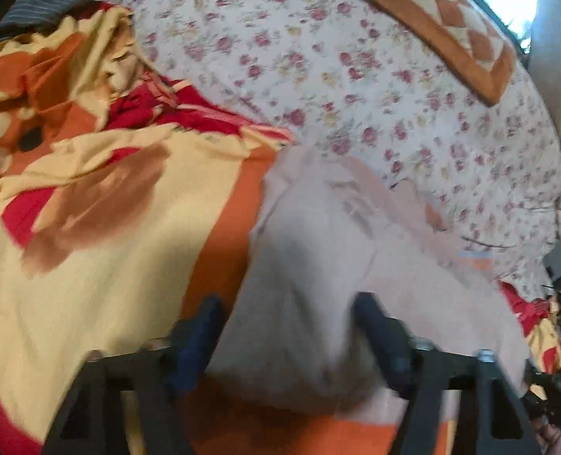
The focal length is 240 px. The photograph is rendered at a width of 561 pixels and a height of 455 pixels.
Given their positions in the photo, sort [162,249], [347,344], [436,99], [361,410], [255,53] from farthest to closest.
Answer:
[436,99]
[255,53]
[162,249]
[347,344]
[361,410]

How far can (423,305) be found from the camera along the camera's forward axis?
0.123 m

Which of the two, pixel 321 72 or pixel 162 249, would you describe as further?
pixel 321 72

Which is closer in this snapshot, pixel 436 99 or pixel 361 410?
pixel 361 410

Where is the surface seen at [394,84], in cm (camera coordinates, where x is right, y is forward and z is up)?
(18.5, 31.3, 23.8)

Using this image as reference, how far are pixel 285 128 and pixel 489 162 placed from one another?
18.35 inches

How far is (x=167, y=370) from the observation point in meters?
0.061

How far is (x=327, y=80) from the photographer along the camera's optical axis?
11.99 inches

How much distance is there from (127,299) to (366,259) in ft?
0.450

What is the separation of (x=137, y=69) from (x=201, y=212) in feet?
0.938

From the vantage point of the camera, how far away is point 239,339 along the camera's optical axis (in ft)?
0.341

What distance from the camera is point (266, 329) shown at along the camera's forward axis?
0.107m

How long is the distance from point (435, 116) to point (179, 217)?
1.435 feet

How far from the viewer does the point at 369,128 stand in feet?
1.069

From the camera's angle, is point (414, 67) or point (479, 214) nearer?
point (414, 67)

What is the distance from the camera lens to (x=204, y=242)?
0.150m

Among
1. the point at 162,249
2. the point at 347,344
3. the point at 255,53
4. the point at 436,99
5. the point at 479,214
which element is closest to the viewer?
the point at 347,344

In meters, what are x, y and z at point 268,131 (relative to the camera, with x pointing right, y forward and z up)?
(-0.017, 0.310, 0.130)

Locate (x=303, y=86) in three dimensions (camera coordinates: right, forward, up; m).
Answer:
(0.032, 0.305, 0.204)

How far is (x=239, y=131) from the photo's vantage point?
28.0 cm

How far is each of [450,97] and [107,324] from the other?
1.812 feet

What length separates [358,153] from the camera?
13.27 inches

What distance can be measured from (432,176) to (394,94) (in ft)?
0.506
